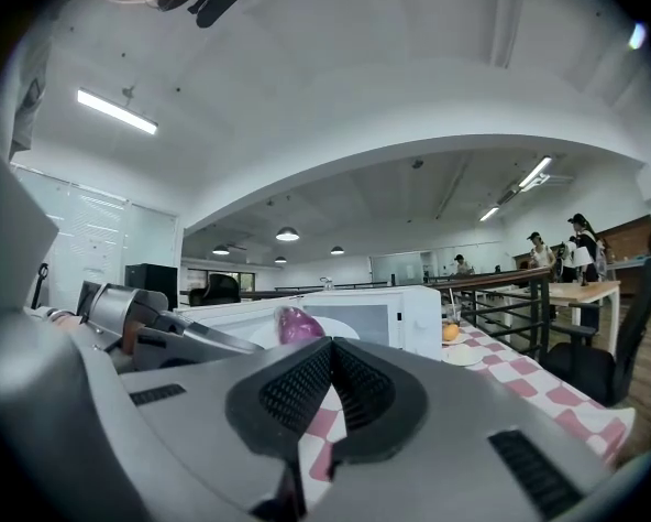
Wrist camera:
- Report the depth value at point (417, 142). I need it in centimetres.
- 110.4 centimetres.
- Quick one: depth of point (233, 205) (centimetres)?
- 211.1 centimetres.
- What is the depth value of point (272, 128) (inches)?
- 72.3 inches.
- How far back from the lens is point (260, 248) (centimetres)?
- 524.0 centimetres.
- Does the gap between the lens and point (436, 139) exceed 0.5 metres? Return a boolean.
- True
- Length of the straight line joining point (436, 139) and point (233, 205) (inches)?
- 96.9 inches.
